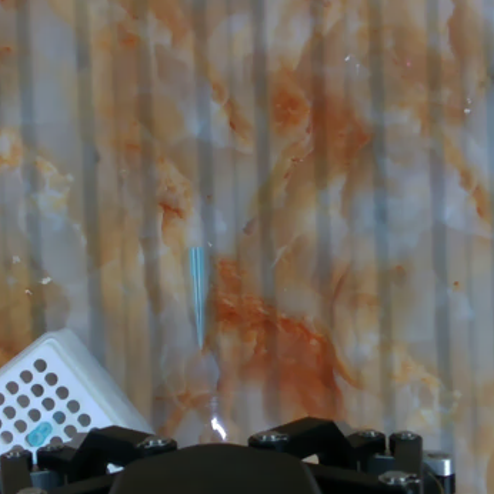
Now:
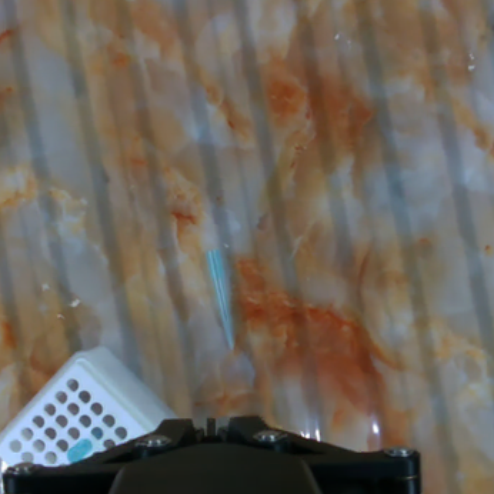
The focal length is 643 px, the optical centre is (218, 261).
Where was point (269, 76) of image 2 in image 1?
[276, 85]
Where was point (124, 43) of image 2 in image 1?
[137, 24]
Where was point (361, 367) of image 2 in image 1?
[323, 381]
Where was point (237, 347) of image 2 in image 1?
[206, 347]
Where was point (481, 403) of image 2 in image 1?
[429, 429]
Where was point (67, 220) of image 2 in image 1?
[50, 194]
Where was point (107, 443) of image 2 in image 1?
[68, 429]
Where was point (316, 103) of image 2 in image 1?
[318, 119]
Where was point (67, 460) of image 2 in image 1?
[25, 442]
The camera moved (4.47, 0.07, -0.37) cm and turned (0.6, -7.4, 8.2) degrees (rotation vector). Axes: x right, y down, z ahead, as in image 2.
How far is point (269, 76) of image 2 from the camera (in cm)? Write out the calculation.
Same point in image 1: (276, 85)
Lens distortion: small
With the camera's turn undone = (276, 85) rotated by (-0.6, 7.4, -8.2) degrees = (335, 77)
Disparity in x = 335 - 269 = 66 px
Pixels from centre = 335 - 218 = 117 px
Depth = (focal length × move right - pixels from centre × move ahead) / disparity = (643 × 4.47 - 117 × (-0.37)) / 66 = (2874.21 - (-43.29)) / 66 = 2917.5 / 66 = 44.2 cm
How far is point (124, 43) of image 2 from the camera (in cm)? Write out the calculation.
Same point in image 1: (137, 24)
Lens distortion: small
With the camera's turn undone = (137, 24) rotated by (-0.6, 7.4, -8.2) degrees = (188, 42)
Disparity in x = 188 - 124 = 64 px
Pixels from centre = 188 - 218 = -30 px
Depth = (focal length × move right - pixels from centre × move ahead) / disparity = (643 × 4.47 - (-30) × (-0.37)) / 64 = (2874.21 - 11.1) / 64 = 2863.11 / 64 = 44.7 cm
